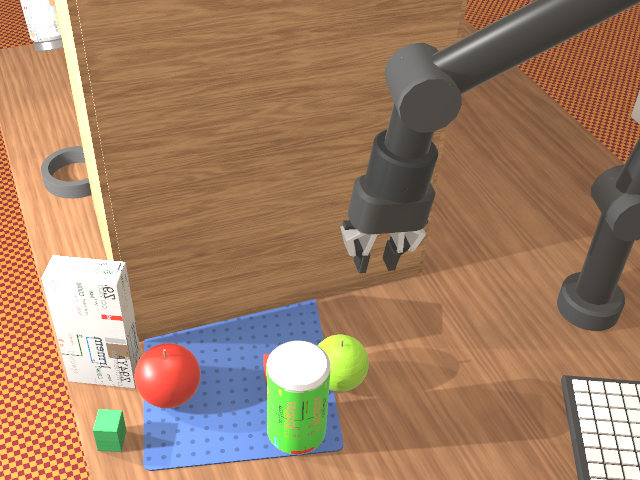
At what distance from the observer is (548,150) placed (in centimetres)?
136.4

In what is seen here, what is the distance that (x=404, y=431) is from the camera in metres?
0.96

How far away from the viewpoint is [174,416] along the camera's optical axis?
0.96m

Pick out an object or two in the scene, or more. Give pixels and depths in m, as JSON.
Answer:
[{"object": "box", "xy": [93, 319], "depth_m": 0.910}, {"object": "jar", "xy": [42, 24], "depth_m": 1.276}]

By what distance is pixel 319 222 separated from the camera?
3.315 feet

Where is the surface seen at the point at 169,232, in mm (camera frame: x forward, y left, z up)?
(939, 168, 8)

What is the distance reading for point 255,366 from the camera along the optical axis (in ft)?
3.33

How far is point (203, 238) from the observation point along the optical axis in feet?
3.16

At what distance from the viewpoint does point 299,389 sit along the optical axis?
84.5 cm

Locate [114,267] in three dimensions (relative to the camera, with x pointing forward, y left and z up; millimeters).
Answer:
(889, 217, -29)

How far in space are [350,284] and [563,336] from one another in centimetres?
27.9

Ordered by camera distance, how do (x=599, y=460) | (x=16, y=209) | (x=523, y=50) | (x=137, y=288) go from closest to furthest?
1. (x=523, y=50)
2. (x=599, y=460)
3. (x=137, y=288)
4. (x=16, y=209)

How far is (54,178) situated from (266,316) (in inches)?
15.75

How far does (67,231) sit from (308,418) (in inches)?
19.55

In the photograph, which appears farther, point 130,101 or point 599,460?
point 599,460

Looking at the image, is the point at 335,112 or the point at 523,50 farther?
the point at 335,112

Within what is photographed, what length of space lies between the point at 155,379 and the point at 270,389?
0.457ft

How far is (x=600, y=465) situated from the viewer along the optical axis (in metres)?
0.92
